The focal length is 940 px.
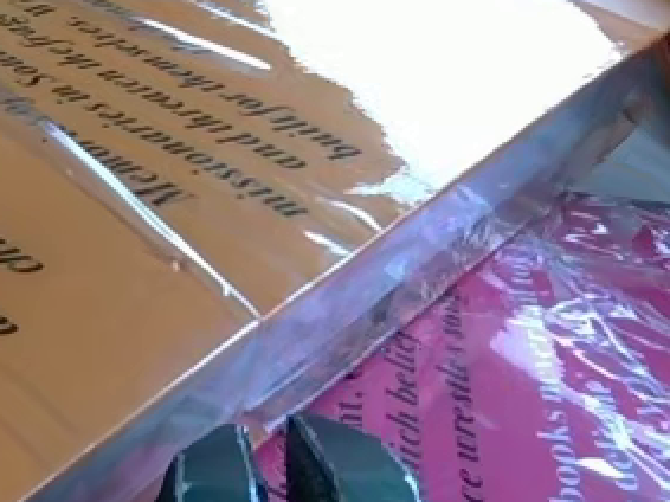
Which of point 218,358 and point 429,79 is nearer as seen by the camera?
point 218,358

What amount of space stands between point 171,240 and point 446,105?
5.8 centimetres

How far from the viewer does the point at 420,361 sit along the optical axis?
0.15 meters

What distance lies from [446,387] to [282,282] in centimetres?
4.1

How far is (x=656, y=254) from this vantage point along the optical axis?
187mm

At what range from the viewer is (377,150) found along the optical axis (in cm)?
14.2

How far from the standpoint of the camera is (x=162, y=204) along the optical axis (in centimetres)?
12.4

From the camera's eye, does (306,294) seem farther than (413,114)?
No

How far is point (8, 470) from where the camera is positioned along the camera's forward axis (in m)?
0.08

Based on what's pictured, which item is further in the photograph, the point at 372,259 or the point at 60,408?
the point at 372,259

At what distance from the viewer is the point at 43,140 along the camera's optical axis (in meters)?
0.13

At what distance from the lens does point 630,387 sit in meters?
0.15

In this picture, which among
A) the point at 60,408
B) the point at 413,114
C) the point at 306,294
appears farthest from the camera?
the point at 413,114

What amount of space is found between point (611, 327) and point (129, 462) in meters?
0.10

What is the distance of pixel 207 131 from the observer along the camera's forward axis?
0.456 feet

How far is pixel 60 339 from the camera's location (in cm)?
9.9

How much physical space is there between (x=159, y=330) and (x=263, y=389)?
0.02m

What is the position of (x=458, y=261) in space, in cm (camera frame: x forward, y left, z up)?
(16.1, -2.0, -0.2)

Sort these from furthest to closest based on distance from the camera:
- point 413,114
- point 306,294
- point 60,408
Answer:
point 413,114
point 306,294
point 60,408

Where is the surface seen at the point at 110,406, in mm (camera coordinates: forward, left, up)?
(93, 23, -16)

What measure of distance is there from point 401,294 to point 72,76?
6.2 centimetres

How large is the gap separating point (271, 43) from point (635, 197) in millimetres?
94

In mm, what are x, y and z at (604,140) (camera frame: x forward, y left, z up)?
(202, -54, 22)
